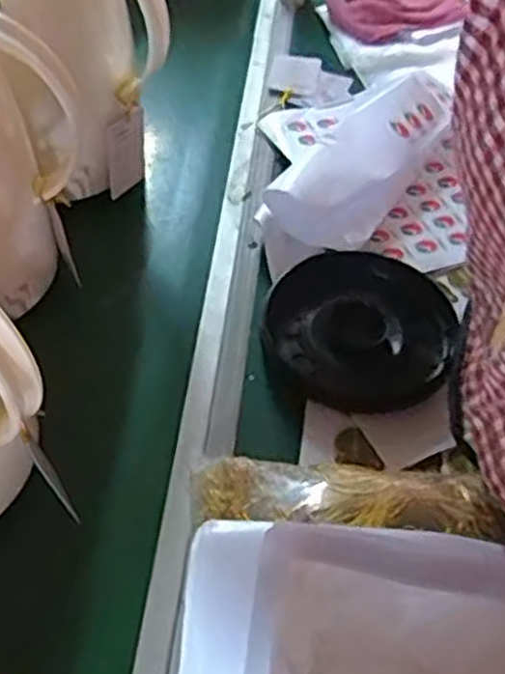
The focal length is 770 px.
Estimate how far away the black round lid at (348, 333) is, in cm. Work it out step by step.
Edge pixels: (262, 329), (459, 329)
Real size ≈ 14.9 cm
Apparent size = 459 - 262 = 197 px
Depth = focal length · real size / apparent size = 770 · 14.9 / 197 = 58.2 cm
